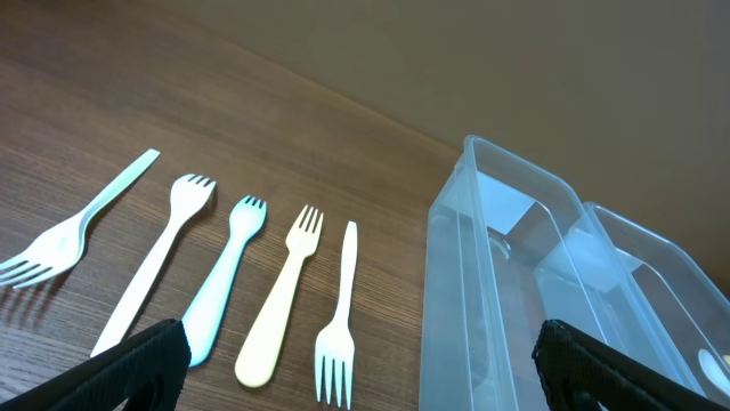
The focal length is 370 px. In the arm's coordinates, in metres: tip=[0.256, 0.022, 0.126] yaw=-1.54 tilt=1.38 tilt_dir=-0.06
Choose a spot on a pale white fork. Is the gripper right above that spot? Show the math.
Pale white fork: pixel (51, 256)
Where the gripper would land: below the image
Error right in the image ≈ -0.139 m
Error up in the image ≈ 0.096 m
Image right, in the arm's axes = (cos(yaw), sin(yaw)) = (cos(-1.54), sin(-1.54)) = (0.031, -1.000)
Image up, in the arm's axes = (-sin(yaw), cos(yaw)) = (1.000, 0.031)
Move = error right · image right + error up · image up = -0.139 · (0.031, -1.000) + 0.096 · (1.000, 0.031) = (0.092, 0.142) m
Target = tip + move = (0.256, 0.022) + (0.092, 0.142) = (0.348, 0.164) m
Length of the move = √(0.092² + 0.142²) = 0.169 m
Lined up (within 0.02 m)? 0.169 ≥ 0.02, so no
